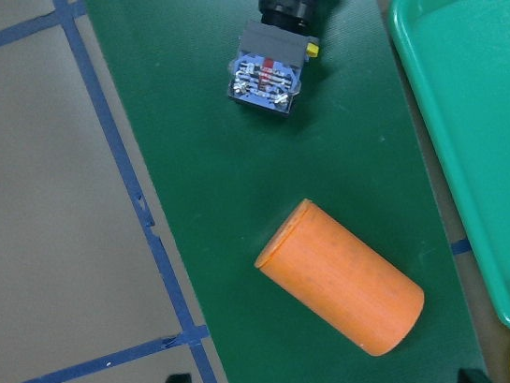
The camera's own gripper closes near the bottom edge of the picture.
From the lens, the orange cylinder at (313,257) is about 21.6 cm away.
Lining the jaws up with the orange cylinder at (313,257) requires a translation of 0.0 cm left and 3.5 cm up.
